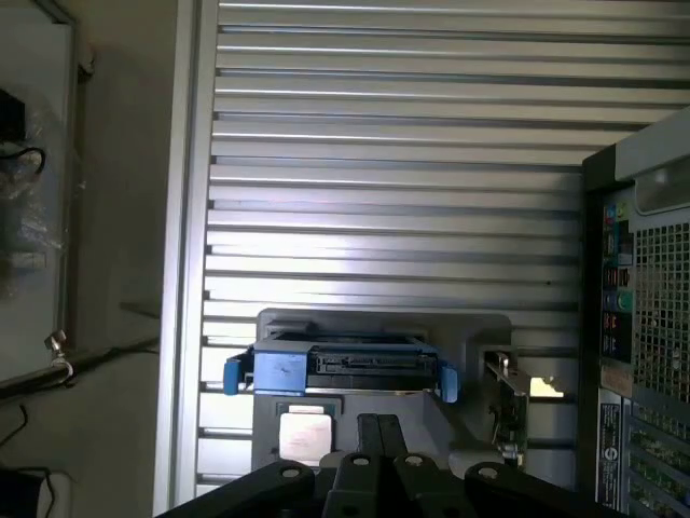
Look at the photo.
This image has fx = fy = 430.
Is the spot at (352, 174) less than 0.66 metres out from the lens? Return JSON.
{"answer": true}
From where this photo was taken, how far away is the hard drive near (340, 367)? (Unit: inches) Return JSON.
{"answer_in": 8.4}
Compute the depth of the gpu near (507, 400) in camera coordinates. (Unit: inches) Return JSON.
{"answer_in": 12.3}
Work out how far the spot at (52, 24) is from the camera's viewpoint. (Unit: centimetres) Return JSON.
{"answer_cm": 111.2}
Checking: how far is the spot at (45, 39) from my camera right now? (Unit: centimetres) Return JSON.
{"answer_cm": 110.9}
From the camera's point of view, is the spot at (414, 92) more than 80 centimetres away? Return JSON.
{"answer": false}
